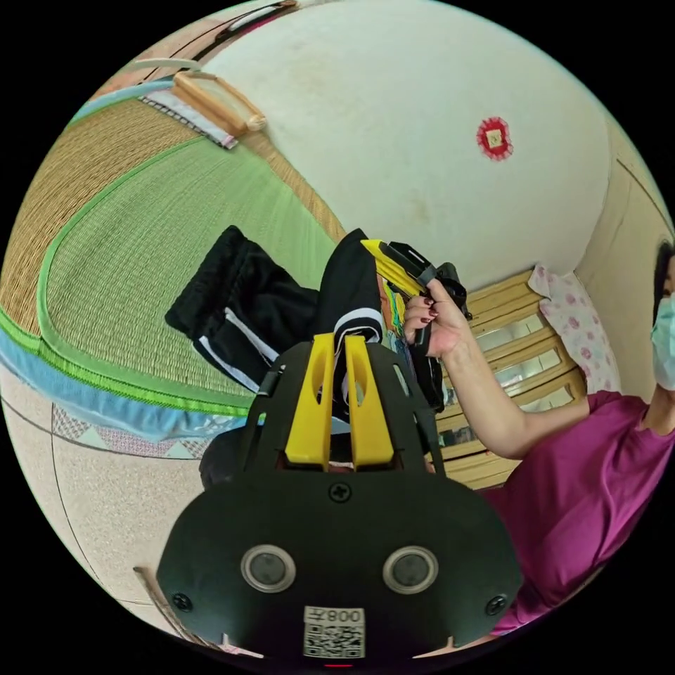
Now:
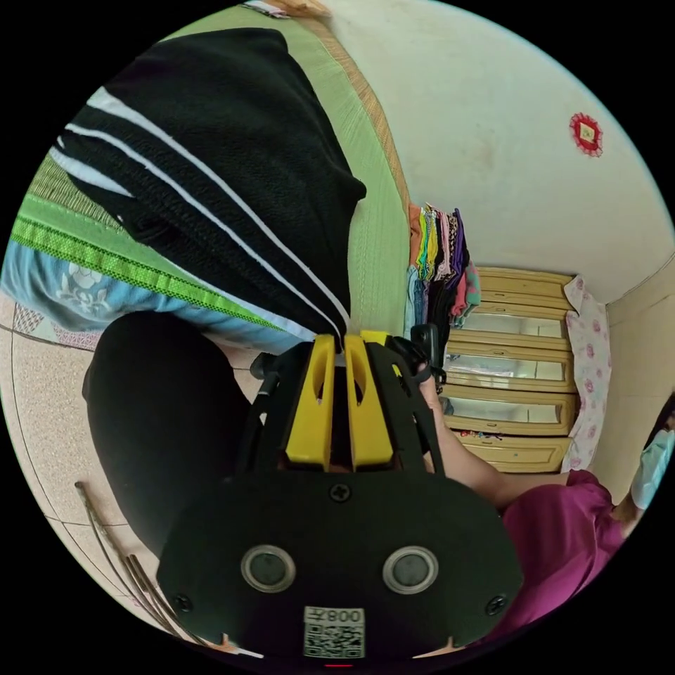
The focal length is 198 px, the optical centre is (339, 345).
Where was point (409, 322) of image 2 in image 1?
hidden
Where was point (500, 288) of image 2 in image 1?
[473, 312]
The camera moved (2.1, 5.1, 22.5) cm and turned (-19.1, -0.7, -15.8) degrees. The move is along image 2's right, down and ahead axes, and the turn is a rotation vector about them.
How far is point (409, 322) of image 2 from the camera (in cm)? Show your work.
Match in image 1: hidden, so can't triangulate
Depth ~ 137.8 cm
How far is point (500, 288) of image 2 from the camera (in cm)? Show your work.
Match in image 1: (473, 312)
Lens distortion: too large to triangulate
Depth ~ 223.7 cm
